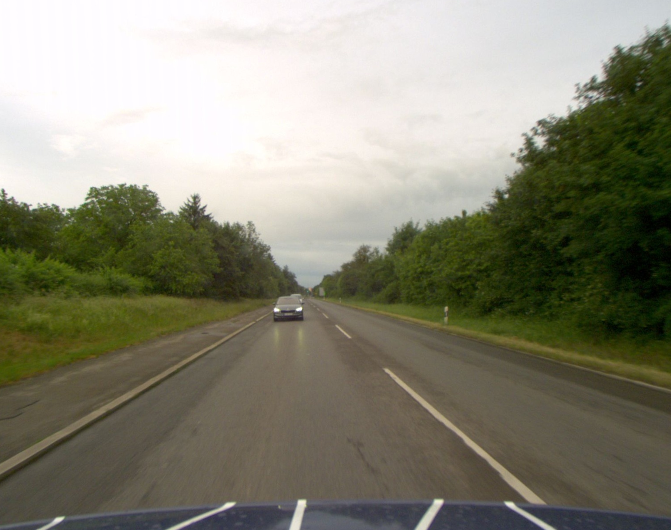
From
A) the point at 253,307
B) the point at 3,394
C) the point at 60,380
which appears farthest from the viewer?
the point at 253,307

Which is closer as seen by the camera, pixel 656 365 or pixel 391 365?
pixel 391 365

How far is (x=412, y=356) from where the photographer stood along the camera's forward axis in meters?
11.1

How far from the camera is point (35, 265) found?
16985 millimetres

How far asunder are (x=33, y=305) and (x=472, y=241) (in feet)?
70.8

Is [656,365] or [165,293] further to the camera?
[165,293]

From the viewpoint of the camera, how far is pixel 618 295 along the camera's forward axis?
44.5 feet

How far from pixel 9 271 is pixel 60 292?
2826 mm

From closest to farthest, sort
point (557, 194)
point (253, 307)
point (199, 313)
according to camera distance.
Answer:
1. point (557, 194)
2. point (199, 313)
3. point (253, 307)

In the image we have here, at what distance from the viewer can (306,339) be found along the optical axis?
14404 mm

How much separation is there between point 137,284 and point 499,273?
834 inches

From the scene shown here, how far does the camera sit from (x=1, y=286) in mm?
13323

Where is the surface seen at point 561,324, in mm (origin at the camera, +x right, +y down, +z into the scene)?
(8704, 2401, 16461)

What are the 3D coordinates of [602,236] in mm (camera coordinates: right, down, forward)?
(7455, -729, 12190)

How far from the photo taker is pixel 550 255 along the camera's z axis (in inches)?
723

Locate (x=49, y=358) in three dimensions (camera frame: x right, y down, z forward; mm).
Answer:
(-7532, 2451, 9816)

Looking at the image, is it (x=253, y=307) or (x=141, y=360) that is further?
(x=253, y=307)

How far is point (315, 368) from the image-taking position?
29.1ft

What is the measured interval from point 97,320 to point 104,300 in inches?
194

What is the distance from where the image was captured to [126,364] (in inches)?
345

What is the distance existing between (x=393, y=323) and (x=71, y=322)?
16203 millimetres

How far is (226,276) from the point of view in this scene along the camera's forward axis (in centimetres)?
4220

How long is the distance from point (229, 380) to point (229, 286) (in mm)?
36112
